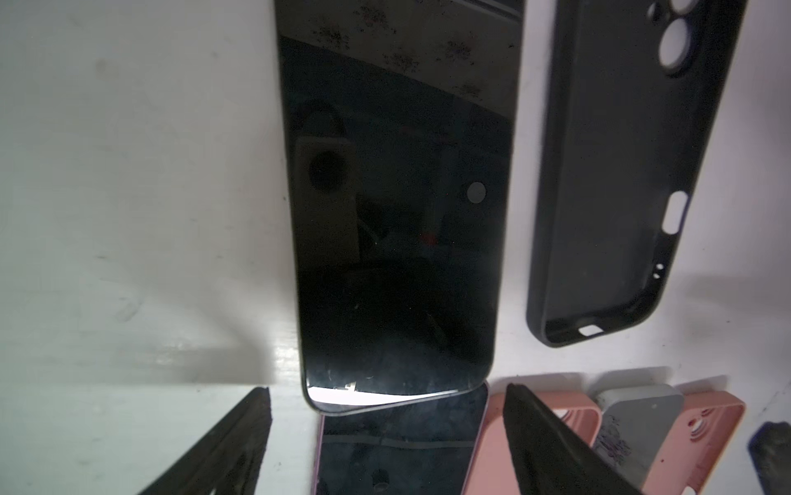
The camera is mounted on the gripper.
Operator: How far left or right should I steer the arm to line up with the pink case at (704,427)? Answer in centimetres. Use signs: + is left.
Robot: -24.0
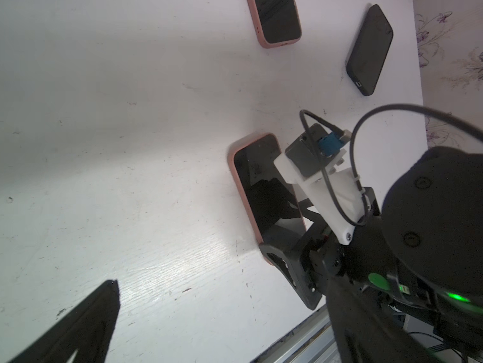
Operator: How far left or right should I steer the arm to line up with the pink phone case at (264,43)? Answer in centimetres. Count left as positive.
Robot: -5.0
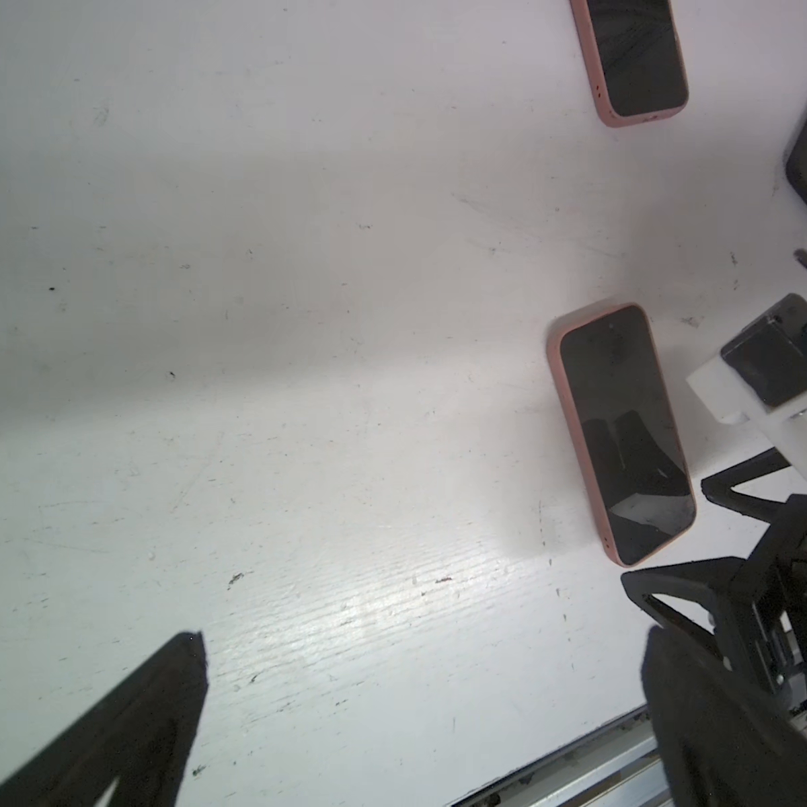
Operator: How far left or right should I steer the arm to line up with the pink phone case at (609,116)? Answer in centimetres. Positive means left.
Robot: -11.6
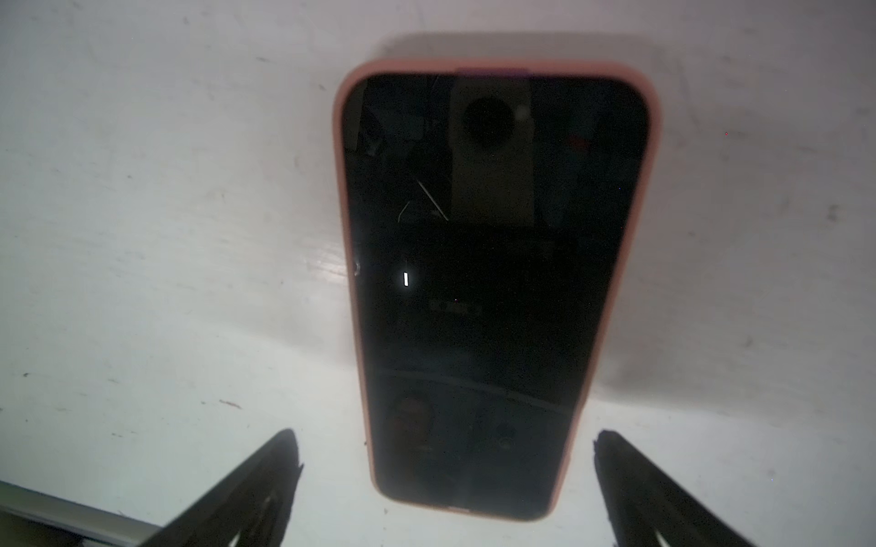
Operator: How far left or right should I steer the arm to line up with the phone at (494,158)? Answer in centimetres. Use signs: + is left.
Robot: -1.3
